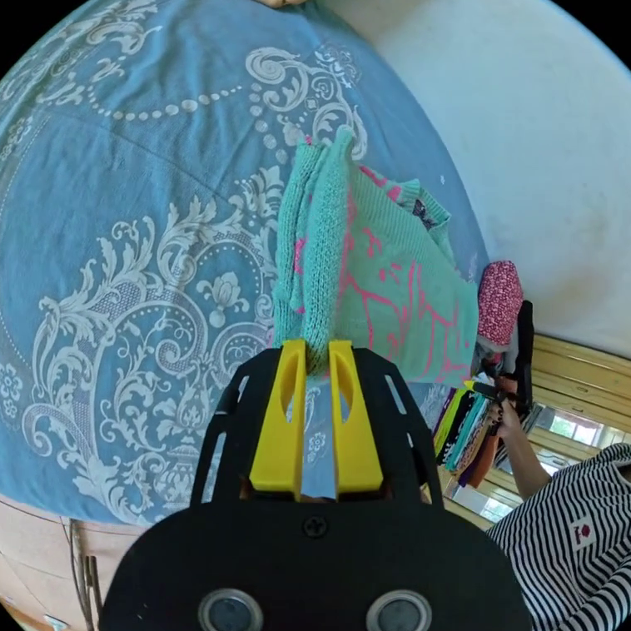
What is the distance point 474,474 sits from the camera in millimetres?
745

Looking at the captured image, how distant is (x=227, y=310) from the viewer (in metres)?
0.30

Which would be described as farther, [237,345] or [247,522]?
[237,345]

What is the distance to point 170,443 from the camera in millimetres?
253

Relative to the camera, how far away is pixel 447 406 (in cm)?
92.3

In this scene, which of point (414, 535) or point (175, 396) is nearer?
point (414, 535)

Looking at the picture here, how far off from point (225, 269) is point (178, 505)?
0.37 m

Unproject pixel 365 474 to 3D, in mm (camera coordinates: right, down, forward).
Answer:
(15, 46, 58)

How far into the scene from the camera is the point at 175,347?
0.26 meters

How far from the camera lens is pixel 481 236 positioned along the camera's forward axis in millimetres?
974

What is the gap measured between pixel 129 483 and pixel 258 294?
0.34 metres

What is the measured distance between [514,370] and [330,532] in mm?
1748

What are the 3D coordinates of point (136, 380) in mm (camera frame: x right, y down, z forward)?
(-219, 71, 227)

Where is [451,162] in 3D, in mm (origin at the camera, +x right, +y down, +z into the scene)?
(487, -575, 676)

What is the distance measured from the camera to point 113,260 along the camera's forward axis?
202 mm

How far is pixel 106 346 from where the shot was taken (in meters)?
0.20

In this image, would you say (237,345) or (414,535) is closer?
(414,535)

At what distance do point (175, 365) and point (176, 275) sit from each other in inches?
4.44

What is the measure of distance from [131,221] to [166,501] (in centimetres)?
39.6

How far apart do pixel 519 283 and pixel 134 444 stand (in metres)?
1.52

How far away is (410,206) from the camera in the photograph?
0.47m

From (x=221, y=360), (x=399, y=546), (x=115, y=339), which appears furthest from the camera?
(x=221, y=360)

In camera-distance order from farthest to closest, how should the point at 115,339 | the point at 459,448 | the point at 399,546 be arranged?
the point at 459,448 > the point at 115,339 > the point at 399,546
